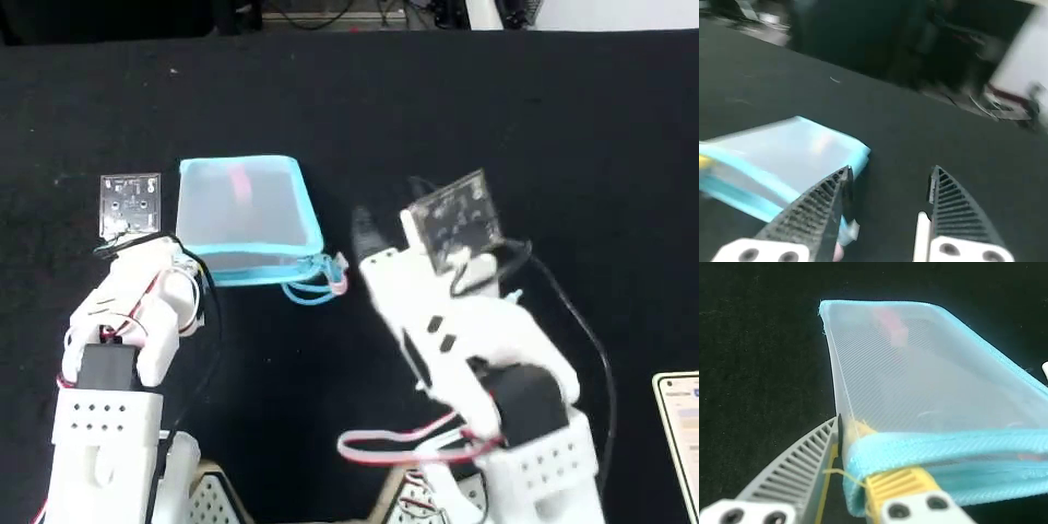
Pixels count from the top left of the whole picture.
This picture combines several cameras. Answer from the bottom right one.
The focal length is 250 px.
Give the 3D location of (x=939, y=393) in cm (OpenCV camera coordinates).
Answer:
(6.2, 0.2, 21.3)

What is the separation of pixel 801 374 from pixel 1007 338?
9.19 inches

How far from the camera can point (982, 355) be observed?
24.7cm

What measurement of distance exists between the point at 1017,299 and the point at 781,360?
0.289 metres

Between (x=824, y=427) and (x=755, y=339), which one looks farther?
(x=755, y=339)

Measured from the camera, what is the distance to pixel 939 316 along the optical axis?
0.920 feet

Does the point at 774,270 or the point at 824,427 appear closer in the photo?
the point at 824,427

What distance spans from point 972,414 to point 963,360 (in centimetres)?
6.4

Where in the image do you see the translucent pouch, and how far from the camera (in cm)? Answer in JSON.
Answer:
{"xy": [917, 382], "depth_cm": 21.9}

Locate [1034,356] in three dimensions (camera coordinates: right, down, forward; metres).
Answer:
(0.186, -0.036, 0.276)

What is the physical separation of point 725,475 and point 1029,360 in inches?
12.65

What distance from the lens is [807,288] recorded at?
28.6 cm

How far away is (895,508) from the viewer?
2.96 inches

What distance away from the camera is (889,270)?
0.310m

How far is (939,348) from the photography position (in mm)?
251

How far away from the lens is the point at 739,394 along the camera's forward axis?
235 millimetres

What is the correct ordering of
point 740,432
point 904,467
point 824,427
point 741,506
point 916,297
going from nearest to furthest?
point 741,506 → point 904,467 → point 824,427 → point 740,432 → point 916,297

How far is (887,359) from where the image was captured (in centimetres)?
23.4
